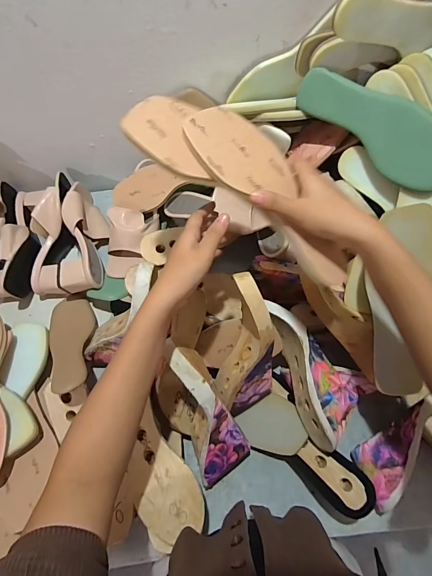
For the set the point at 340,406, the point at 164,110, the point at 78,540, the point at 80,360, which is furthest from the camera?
the point at 80,360

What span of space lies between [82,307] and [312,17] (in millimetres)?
573

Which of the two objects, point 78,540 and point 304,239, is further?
point 304,239

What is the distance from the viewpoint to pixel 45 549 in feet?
0.806

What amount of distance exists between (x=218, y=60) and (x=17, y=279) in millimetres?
497

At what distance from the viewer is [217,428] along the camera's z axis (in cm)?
44.9

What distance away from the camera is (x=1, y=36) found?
441 mm

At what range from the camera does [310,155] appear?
543 millimetres

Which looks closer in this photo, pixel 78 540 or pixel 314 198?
pixel 78 540

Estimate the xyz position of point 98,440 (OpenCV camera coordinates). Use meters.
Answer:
(-0.111, 0.144, 0.314)

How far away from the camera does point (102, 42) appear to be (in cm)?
46.6

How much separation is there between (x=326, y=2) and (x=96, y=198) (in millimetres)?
540

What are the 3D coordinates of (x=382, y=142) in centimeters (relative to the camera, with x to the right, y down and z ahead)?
(22.6, -19.7, 45.2)

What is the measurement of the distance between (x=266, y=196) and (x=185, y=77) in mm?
311

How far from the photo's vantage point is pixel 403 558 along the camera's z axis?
105.0cm

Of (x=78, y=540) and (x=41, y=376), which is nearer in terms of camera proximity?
(x=78, y=540)

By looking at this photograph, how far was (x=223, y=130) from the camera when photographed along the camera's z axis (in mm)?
364

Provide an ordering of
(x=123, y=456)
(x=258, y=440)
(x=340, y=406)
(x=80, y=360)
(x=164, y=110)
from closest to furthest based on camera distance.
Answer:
(x=123, y=456)
(x=164, y=110)
(x=340, y=406)
(x=80, y=360)
(x=258, y=440)

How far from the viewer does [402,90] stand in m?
0.432

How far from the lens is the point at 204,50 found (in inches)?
19.29

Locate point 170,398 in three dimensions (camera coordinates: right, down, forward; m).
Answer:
(-0.070, 0.170, 0.509)

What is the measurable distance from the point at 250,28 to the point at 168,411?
56.9 centimetres

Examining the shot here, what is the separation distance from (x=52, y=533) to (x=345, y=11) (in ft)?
2.017
